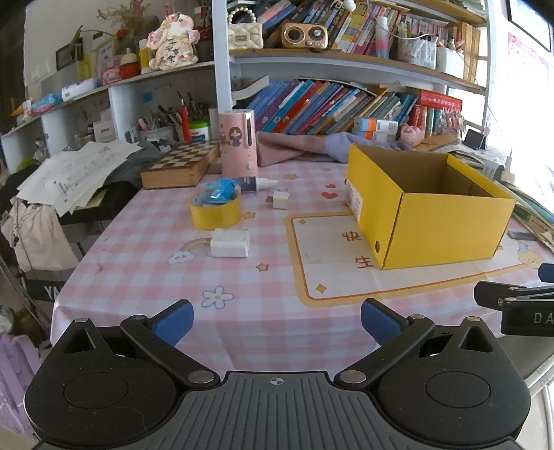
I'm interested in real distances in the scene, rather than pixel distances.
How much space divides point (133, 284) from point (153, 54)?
0.71 meters

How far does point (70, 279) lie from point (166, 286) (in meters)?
0.19

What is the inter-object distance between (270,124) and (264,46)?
0.27 m

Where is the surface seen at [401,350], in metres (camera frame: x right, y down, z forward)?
(0.038, 0.035, 0.069)

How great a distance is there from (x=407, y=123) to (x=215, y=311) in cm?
89.5

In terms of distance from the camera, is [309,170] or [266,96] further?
[266,96]

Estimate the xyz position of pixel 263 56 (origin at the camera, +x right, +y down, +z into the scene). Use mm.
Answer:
(-48, -585, 681)

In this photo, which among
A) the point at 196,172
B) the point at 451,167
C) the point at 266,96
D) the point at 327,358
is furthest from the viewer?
the point at 266,96

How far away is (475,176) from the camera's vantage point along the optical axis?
37.4 centimetres

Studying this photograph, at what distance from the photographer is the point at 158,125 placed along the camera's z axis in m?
0.82

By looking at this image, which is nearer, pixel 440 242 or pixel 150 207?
pixel 440 242

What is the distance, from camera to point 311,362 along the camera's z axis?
12.22 inches

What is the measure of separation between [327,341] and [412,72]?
35.78 inches

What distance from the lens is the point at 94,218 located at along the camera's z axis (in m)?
0.52

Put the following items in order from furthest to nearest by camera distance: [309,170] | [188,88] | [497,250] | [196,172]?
[188,88]
[309,170]
[196,172]
[497,250]

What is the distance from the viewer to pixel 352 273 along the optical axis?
0.34 meters

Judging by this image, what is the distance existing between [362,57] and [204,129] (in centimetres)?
55.6

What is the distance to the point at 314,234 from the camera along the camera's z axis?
41.2 cm

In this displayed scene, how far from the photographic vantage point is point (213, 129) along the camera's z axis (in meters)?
0.79

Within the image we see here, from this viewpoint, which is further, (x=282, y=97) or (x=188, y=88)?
(x=188, y=88)

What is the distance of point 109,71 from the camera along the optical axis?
61.4 centimetres

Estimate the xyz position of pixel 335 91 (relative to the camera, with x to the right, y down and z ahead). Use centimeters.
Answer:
(18.6, -48.2, 73.2)

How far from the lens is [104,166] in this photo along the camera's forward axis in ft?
1.89
